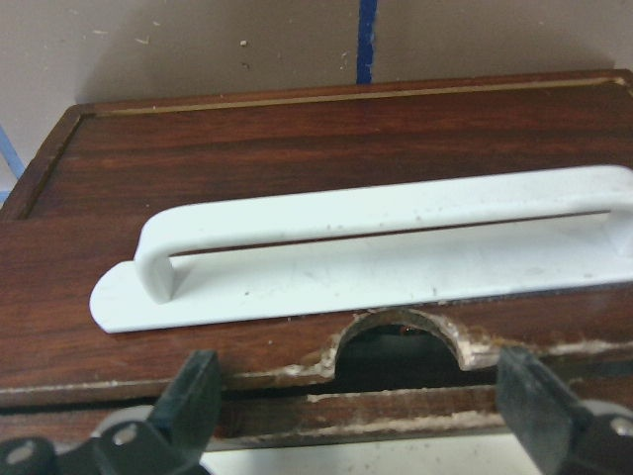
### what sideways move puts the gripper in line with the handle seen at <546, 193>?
Right by 58 millimetres

